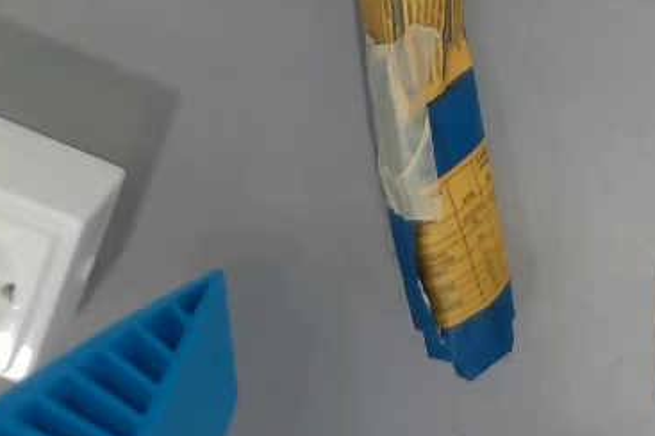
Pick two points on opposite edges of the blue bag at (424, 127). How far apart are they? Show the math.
Real span: about 3.4 cm
Edge pixels: (374, 136), (480, 119)
Span in pixels = sqrt((480 - 374)^2 + (136 - 119)^2) = 107 px
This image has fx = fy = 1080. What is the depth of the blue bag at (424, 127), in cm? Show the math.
Depth = focal length * real span / span in pixels = 1080 * 3.4 / 107 = 34.3 cm
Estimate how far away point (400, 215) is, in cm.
33.3
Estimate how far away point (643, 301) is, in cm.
38.1
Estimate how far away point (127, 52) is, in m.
0.342
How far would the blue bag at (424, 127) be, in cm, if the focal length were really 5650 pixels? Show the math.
Depth = focal length * real span / span in pixels = 5650 * 3.4 / 107 = 179.5 cm
